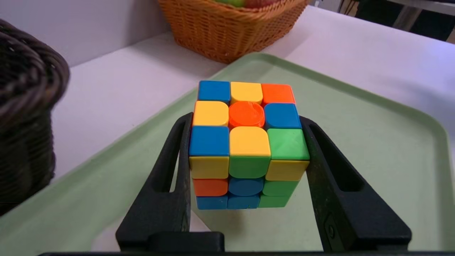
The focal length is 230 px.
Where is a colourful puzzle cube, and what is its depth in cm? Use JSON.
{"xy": [250, 155], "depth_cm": 11.0}
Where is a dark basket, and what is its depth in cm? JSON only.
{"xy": [33, 67], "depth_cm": 12.0}
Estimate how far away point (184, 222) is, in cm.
8.1
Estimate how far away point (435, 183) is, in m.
0.213
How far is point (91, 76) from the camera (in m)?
0.293
